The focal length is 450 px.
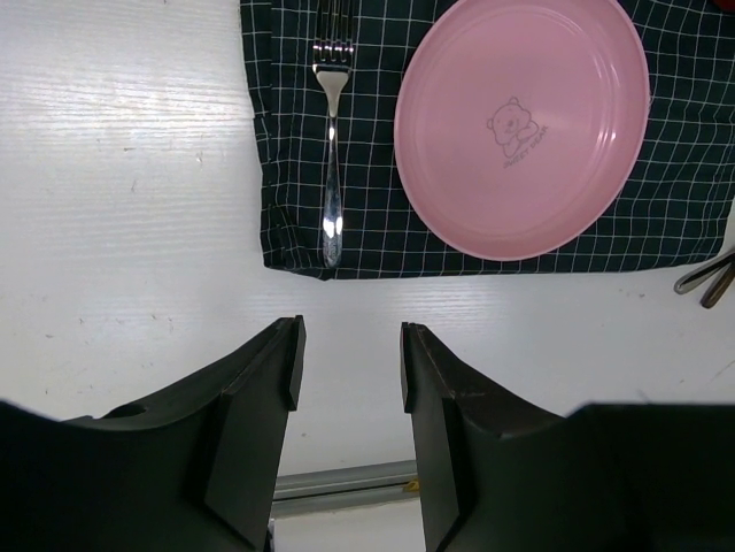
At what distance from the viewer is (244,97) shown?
0.303 m

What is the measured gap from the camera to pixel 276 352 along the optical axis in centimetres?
12.1

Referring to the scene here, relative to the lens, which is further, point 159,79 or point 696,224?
point 696,224

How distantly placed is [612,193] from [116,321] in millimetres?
400

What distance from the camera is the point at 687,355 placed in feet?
1.562

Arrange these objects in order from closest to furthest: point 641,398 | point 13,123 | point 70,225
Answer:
point 13,123 < point 70,225 < point 641,398

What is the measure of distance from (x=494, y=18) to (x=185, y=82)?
215 millimetres

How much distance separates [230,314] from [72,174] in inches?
5.68

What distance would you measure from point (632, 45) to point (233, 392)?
0.375 m

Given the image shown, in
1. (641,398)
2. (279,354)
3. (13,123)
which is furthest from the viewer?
(641,398)

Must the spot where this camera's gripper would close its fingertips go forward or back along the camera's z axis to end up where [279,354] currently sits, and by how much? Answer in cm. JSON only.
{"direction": "back", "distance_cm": 2.5}

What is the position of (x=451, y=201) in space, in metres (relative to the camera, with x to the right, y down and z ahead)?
(0.067, -0.062, 0.358)

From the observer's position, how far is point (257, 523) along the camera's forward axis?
104mm

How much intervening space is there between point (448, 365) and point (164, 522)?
0.209 ft

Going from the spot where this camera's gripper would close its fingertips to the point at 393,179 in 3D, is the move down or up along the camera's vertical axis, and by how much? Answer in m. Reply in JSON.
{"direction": "up", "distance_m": 0.092}

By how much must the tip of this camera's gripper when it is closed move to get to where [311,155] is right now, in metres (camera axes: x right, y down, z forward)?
(-0.034, -0.105, 0.173)

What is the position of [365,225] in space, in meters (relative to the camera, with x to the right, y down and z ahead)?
(-0.001, -0.042, 0.348)

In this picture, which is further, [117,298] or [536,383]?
[536,383]

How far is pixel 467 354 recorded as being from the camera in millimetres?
417

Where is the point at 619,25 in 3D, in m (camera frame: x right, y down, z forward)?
(0.181, -0.182, 0.319)

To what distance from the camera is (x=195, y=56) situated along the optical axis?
0.949 ft

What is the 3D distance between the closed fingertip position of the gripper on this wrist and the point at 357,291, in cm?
22.3

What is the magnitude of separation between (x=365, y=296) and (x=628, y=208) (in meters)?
0.242

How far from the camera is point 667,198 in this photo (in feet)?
1.292

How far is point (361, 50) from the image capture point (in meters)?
0.303

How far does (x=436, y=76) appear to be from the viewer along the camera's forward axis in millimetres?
318

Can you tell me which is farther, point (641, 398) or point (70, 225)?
point (641, 398)
